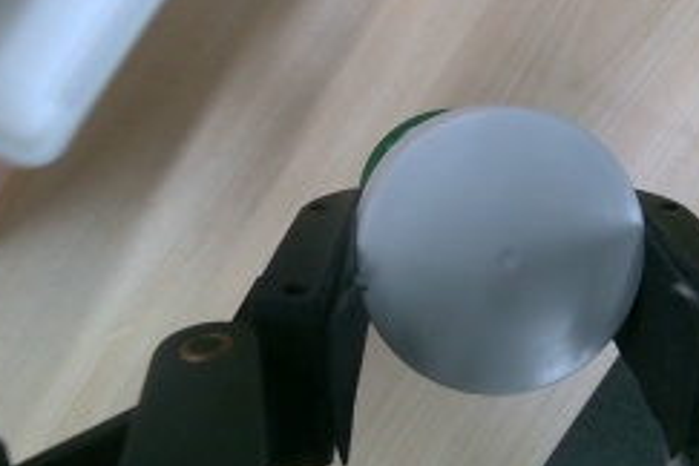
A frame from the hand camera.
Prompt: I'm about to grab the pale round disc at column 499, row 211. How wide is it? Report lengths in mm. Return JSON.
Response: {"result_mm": 40}

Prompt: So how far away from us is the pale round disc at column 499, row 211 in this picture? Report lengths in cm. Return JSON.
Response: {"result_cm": 8.5}

